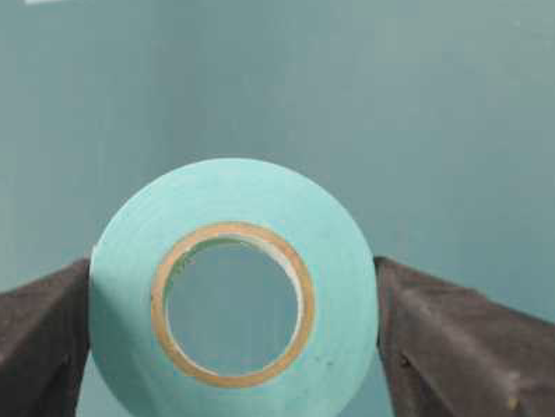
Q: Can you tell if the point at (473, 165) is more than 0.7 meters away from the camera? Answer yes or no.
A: No
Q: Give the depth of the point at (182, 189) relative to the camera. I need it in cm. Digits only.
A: 16.3
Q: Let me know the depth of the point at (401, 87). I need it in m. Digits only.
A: 0.335
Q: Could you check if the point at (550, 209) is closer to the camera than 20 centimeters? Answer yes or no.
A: No
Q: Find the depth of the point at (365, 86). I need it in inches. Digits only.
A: 13.2
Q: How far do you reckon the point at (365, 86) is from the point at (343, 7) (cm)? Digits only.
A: 3.3
